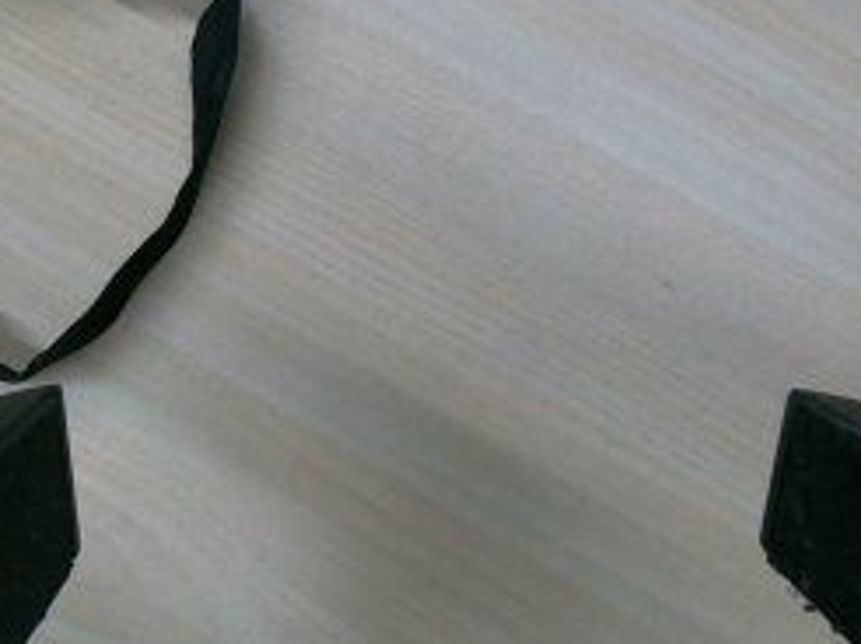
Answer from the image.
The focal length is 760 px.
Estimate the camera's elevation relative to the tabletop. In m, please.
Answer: 0.158
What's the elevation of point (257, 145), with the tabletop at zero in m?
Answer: 0.000
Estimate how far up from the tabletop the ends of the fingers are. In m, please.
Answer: 0.045
